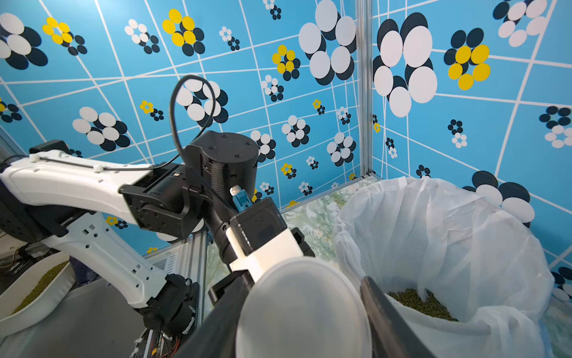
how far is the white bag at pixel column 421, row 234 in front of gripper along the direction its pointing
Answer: around 0.238 m
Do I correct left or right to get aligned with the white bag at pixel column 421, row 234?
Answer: right
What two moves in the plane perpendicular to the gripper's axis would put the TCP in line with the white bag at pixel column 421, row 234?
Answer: 0.238 m to the right, 0.180 m down
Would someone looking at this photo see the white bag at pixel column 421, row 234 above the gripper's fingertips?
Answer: yes
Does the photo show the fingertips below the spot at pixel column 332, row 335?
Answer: no
